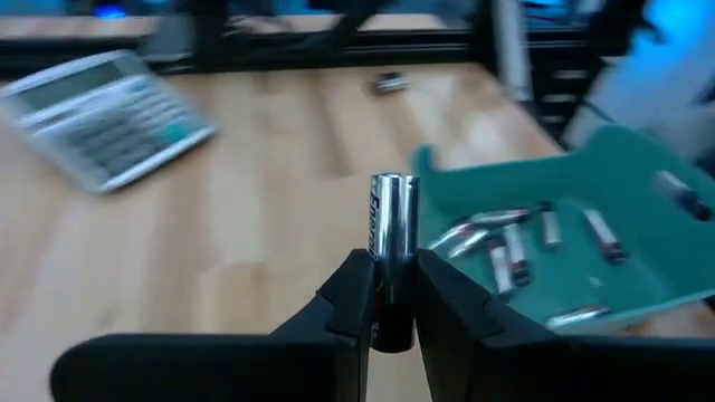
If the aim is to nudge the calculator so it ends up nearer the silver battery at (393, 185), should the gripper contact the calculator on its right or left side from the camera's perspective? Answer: left
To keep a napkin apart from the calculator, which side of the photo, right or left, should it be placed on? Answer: right
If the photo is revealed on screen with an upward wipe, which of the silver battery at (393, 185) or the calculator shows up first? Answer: the silver battery
